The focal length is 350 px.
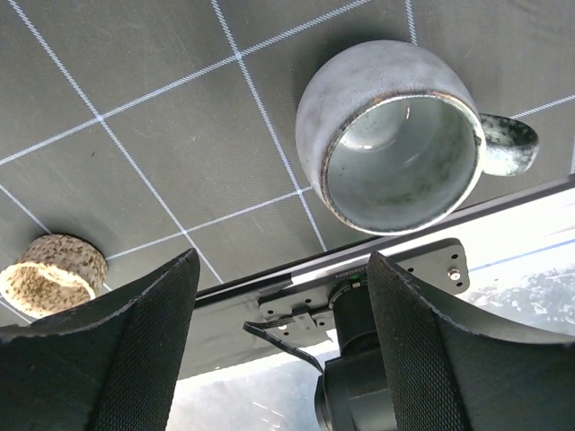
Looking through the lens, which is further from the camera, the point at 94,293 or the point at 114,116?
the point at 94,293

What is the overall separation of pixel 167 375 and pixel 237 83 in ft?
0.593

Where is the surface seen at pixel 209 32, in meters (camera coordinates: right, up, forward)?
(-0.048, 0.110, 0.210)

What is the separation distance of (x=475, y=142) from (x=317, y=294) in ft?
0.712

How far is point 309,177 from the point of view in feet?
0.629

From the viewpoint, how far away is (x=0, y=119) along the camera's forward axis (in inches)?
9.30

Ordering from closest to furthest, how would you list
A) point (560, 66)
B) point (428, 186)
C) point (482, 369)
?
point (482, 369), point (428, 186), point (560, 66)

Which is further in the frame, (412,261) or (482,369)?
(412,261)

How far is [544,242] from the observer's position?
1.043 ft

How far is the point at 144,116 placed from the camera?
239mm

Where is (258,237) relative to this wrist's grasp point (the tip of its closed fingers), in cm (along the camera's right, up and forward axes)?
(-2.4, -0.1, 15.8)

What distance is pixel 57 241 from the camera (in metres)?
0.284

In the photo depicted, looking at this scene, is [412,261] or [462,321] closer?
[462,321]

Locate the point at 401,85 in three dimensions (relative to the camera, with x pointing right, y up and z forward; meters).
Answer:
(0.047, 0.054, 0.146)

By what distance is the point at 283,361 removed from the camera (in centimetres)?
41.6

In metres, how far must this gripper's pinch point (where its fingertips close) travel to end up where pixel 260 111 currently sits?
0.128

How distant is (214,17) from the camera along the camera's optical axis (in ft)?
0.674

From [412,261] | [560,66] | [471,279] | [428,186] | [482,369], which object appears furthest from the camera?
[471,279]

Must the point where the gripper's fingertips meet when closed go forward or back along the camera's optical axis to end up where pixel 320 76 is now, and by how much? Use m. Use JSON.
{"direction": "forward", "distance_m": 0.038}

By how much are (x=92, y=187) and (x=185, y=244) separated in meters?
0.087

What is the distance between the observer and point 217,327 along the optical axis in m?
0.374

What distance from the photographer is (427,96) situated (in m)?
0.144

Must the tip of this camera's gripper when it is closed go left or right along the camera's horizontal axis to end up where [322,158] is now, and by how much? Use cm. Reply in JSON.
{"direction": "right", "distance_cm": 1.9}

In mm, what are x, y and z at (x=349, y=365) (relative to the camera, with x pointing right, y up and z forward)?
(42, -105, 243)

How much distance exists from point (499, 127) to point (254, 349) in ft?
1.083

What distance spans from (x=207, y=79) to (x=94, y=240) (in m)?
0.175

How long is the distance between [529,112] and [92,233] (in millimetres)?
354
